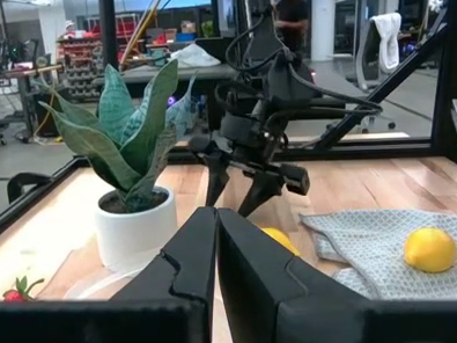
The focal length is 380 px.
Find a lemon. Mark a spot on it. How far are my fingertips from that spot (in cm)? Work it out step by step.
Where the fingertips would meet: at (214, 224), depth ~ 11.0 cm
Lemon: at (429, 247), depth ~ 35.4 cm
Ahead = object depth - fingertip depth = 35.4 - 11.0 = 24.4 cm
Right of the fingertips ~ 22.8 cm
Down from the fingertips ~ 6.6 cm
Total distance = sqrt(ahead**2 + right**2 + down**2) = sqrt(24.4**2 + 22.8**2 + 6.6**2) = 34.0 cm
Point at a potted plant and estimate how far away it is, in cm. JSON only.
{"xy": [124, 140], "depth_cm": 40.5}
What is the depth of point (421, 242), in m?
0.36
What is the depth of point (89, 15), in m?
4.74
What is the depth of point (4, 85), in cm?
399.5
